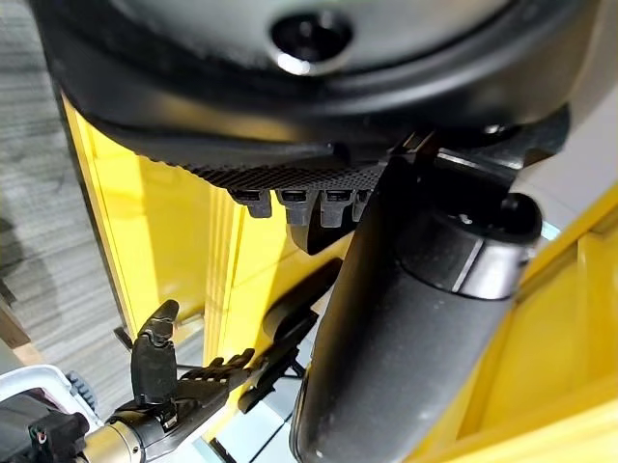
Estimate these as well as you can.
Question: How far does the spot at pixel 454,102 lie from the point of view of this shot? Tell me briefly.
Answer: The estimated depth of the spot at pixel 454,102 from the camera is 4.9 cm.

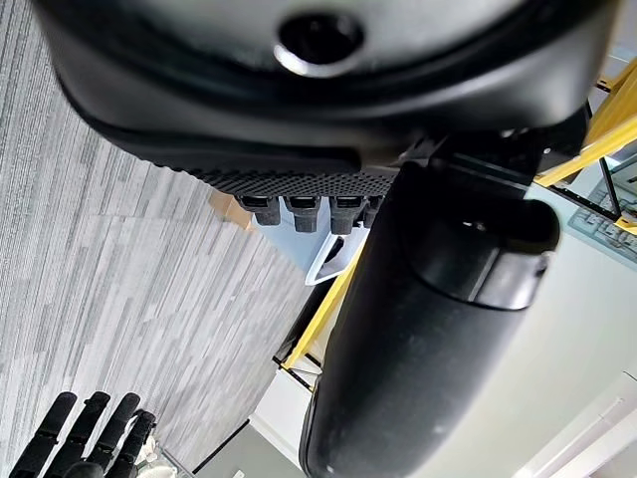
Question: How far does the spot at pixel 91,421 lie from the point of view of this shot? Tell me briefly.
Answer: The estimated depth of the spot at pixel 91,421 from the camera is 28.2 cm.

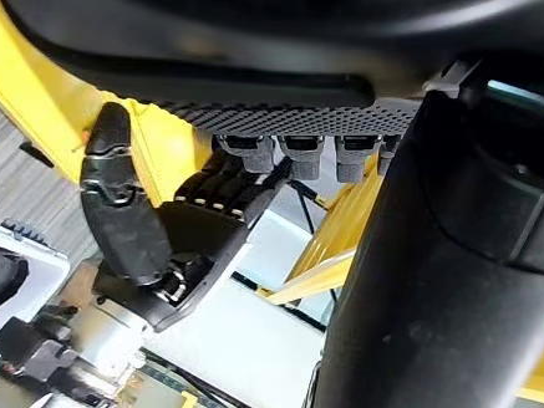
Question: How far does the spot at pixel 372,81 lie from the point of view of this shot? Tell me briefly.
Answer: The estimated depth of the spot at pixel 372,81 from the camera is 6.1 cm.

